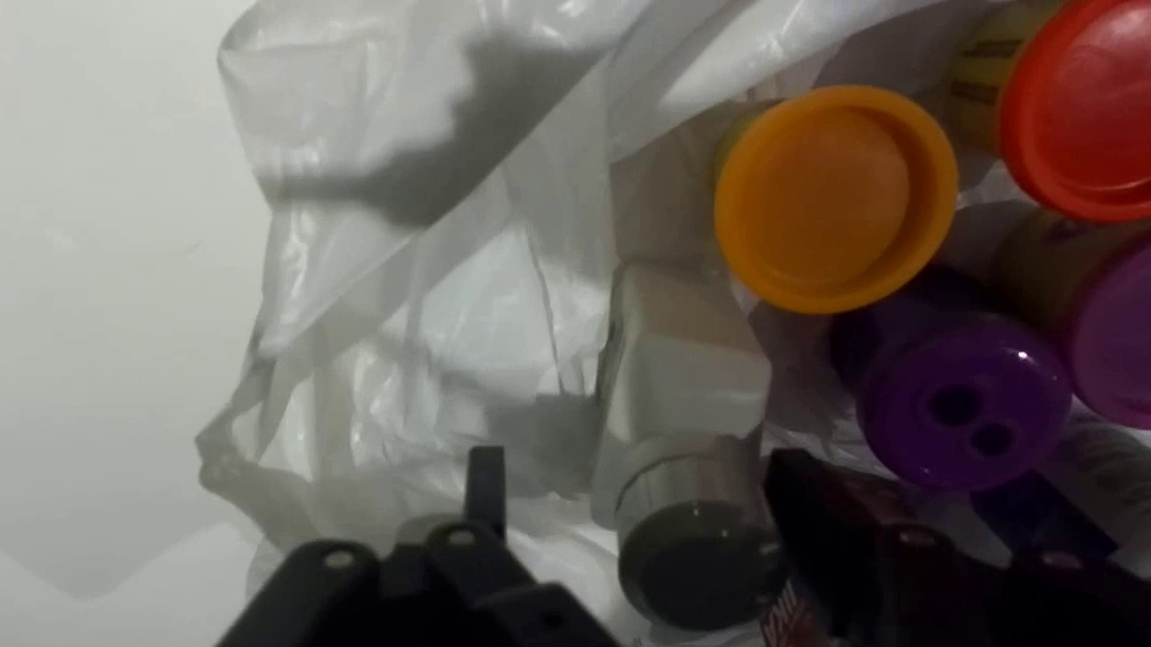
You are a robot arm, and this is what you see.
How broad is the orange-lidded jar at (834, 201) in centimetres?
I'd put it at 5.0 cm.
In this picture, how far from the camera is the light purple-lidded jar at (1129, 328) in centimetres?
It's roughly 18.0 cm from the lens.
